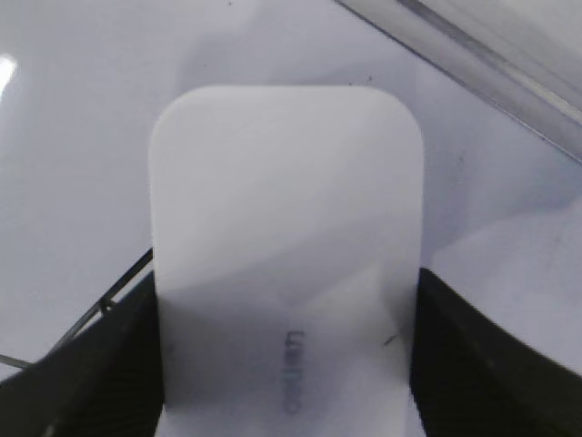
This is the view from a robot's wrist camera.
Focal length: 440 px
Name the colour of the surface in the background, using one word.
White
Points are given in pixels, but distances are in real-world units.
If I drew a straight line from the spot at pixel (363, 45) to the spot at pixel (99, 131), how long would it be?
Roughly 90mm in a straight line.
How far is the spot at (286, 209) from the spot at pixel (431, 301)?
About 37mm.
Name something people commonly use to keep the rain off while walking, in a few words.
An umbrella or raincoat
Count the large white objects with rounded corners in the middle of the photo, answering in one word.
One
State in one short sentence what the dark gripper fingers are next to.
The dark gripper fingers are next to a white object with rounded corners.
